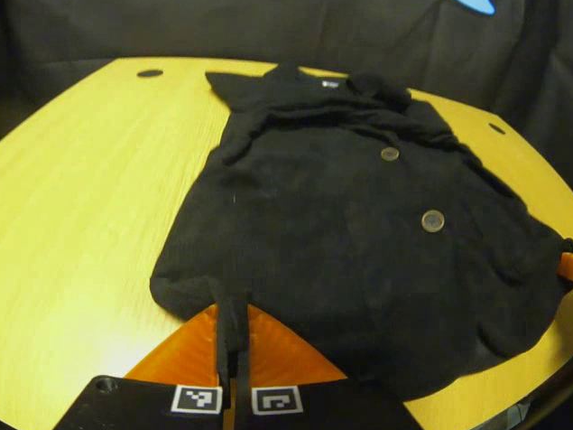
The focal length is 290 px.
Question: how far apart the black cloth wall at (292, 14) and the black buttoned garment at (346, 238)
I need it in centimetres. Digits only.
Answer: 59.9

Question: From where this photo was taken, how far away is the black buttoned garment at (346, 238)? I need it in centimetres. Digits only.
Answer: 21.1

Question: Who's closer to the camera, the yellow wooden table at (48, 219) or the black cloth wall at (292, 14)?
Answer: yellow wooden table

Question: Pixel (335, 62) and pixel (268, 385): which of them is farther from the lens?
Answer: pixel (335, 62)

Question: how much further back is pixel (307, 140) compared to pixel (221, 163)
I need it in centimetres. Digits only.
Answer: 5.3

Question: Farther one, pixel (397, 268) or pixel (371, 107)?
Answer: pixel (371, 107)

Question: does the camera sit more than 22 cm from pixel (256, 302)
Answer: No.

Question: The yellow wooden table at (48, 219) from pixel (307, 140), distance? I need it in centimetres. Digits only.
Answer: 26.7

